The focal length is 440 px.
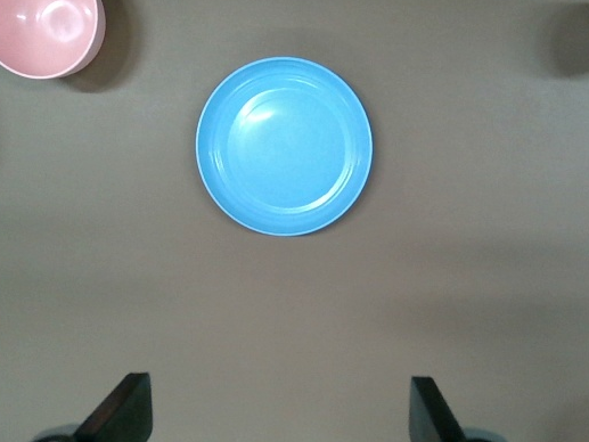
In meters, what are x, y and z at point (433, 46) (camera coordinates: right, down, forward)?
(0.156, -0.196, 0.489)

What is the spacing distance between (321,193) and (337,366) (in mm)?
225

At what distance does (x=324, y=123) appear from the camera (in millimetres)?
507

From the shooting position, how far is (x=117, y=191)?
54.9 cm

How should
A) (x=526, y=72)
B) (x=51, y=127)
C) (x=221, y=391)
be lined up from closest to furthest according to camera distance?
(x=526, y=72) < (x=51, y=127) < (x=221, y=391)

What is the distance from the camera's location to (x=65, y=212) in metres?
0.560

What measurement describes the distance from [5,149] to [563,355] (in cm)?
73.9

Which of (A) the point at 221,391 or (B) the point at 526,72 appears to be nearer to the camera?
(B) the point at 526,72

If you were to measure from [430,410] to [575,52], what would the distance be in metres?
0.510

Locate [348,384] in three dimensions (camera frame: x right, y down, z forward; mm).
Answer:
(70, 212, 566)

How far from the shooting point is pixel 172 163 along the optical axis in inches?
21.16

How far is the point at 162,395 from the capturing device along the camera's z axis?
1.942 feet

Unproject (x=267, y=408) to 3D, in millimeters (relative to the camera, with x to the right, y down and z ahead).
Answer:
(-36, 249, 582)

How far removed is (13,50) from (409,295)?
535 millimetres

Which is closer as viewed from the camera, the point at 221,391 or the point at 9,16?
the point at 9,16

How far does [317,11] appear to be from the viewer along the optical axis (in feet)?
1.620

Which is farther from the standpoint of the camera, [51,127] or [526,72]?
[51,127]

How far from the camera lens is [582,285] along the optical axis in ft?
1.700

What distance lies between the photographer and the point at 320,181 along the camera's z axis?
20.38 inches

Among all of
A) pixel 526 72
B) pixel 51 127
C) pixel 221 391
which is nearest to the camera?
pixel 526 72

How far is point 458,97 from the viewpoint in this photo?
0.495 meters

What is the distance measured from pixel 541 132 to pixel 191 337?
0.494 meters

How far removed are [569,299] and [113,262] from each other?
569mm
